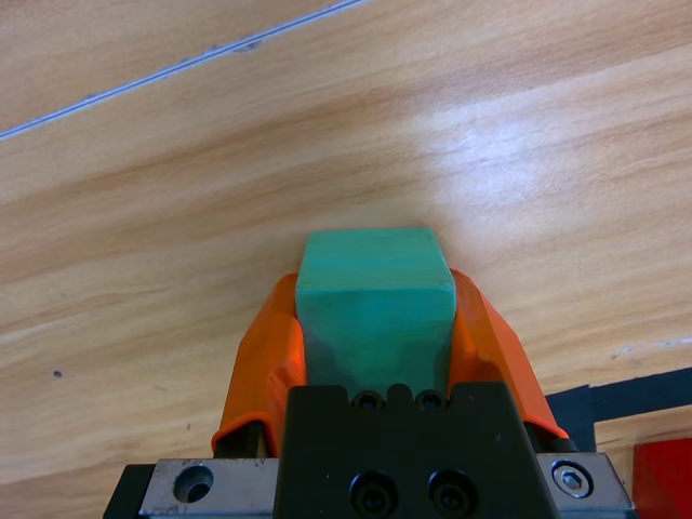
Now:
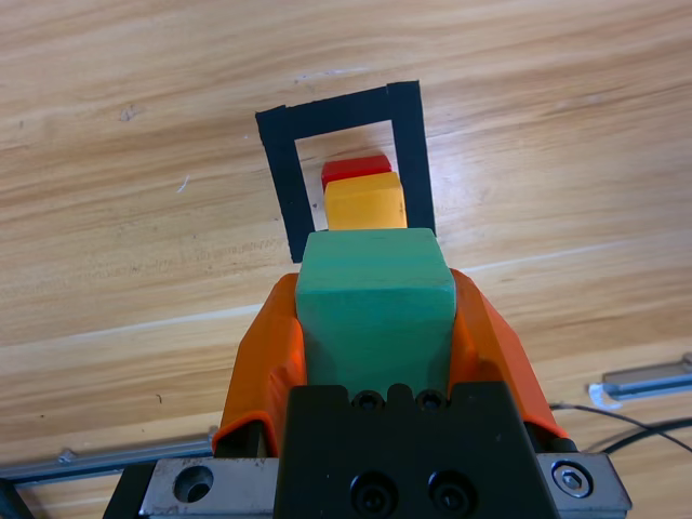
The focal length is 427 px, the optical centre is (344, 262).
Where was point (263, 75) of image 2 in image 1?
[560, 352]
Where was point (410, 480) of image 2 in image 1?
on the gripper
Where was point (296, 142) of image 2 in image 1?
[596, 424]
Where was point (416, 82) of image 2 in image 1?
out of view
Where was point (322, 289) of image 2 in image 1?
moved
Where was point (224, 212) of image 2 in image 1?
hidden
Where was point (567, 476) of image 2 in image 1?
on the gripper
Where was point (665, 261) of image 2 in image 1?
out of view
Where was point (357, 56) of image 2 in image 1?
out of view
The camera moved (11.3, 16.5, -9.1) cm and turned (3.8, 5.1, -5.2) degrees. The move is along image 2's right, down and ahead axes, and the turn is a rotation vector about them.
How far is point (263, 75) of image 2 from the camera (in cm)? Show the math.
Same point in image 1: (560, 352)
Lens distortion: small
Corrected for the turn = (560, 352) rotated by (-3.8, -5.1, 5.2) degrees = (508, 395)
Disparity in y = 395 - 75 = 320 px
Pixels from centre = 395 - 262 = 133 px
Depth = (focal length · move down - pixels from centre · move ahead) / disparity = (427 · 16.5 - 133 · (-9.1)) / 320 = (7045.5 - (-1210.3)) / 320 = 8255.8 / 320 = 25.8 cm
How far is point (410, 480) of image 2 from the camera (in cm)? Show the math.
Same point in image 1: it moves with the camera, so can't triangulate
Estimated depth ≈ 6.4 cm
